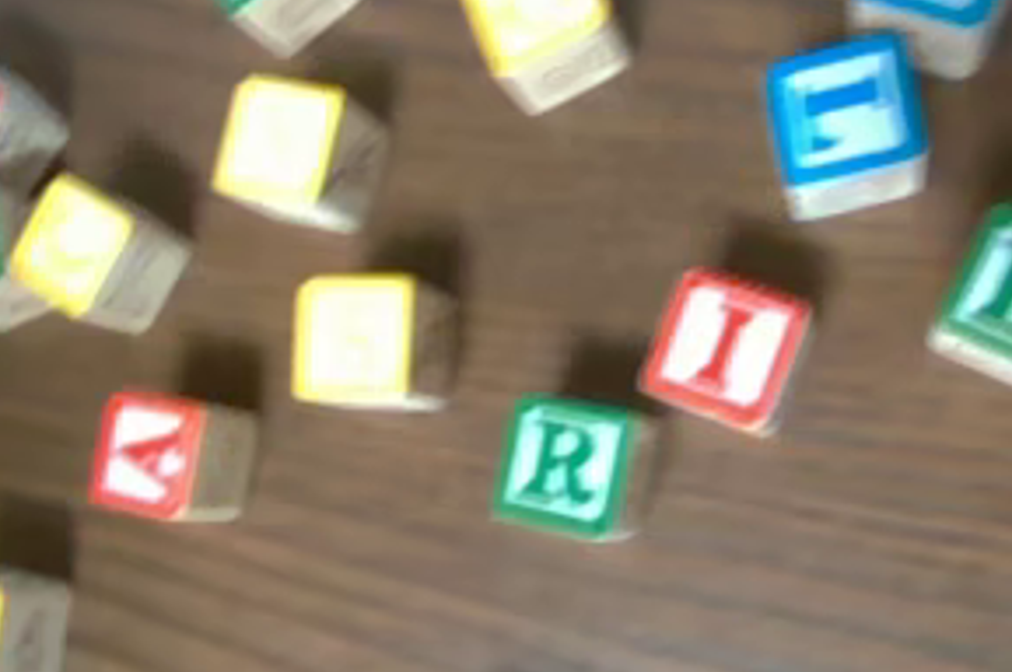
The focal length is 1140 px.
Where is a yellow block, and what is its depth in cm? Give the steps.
Pixel: (75, 236)
Edges: (41, 295), (99, 194)
Apparent size = sqrt((99 - 41)^2 + (295 - 194)^2) = 116 px
Actual size ≈ 3.2 cm
Distance = focal length * actual size / apparent size = 1140 * 3.2 / 116 = 31.4 cm
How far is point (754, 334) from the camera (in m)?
0.258
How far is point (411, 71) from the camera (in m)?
0.318
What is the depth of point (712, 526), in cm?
28.8
